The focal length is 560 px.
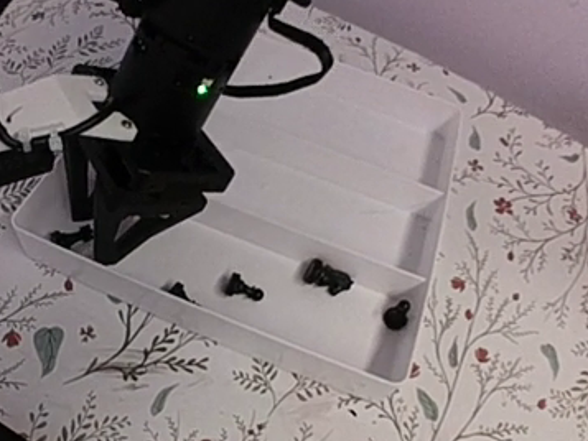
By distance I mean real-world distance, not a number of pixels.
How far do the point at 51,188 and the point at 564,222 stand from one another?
0.418m

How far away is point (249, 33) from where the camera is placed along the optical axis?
26.4 centimetres

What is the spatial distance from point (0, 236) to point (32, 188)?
0.149 feet

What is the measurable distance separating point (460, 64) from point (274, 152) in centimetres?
29.4

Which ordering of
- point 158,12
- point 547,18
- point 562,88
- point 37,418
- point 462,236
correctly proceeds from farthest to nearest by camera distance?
point 562,88 → point 547,18 → point 462,236 → point 37,418 → point 158,12

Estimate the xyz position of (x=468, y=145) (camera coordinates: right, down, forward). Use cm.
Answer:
(16.0, -6.7, 49.4)

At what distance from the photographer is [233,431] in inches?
12.25

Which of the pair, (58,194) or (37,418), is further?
(58,194)

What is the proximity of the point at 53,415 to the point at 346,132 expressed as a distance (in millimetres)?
310

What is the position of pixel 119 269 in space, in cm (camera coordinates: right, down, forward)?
(-11.4, 3.2, 35.6)

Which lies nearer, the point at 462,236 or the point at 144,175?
the point at 144,175

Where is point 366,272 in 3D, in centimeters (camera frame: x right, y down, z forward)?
(4.8, 3.4, 37.2)

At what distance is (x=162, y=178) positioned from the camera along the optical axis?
0.274 m

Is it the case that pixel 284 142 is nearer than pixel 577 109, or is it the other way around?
pixel 284 142

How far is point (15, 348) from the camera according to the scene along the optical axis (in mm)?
313

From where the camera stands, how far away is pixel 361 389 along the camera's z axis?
12.81 inches

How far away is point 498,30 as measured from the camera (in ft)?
1.830

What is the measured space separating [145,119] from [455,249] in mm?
257

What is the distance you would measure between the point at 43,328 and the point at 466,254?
1.009 ft

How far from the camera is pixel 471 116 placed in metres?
0.520

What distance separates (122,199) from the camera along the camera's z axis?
0.278 meters

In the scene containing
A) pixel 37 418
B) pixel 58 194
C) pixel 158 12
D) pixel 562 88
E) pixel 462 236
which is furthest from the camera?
pixel 562 88

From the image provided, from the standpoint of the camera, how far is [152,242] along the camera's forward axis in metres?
0.373
